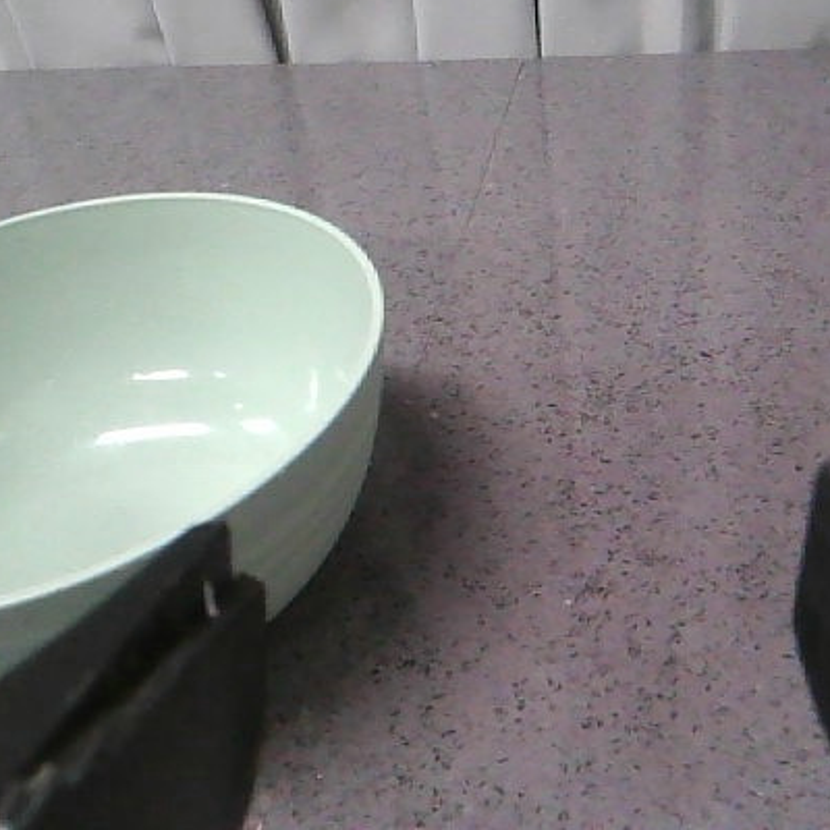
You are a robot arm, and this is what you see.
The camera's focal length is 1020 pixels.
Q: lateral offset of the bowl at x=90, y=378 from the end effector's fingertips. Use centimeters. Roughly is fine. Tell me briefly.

Looks like 16 centimeters to the left.

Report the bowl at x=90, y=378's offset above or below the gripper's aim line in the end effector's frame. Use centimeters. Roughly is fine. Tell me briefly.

It's 9 centimeters down in the gripper's frame.

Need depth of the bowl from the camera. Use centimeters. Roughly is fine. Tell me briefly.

It's 39 centimeters away.

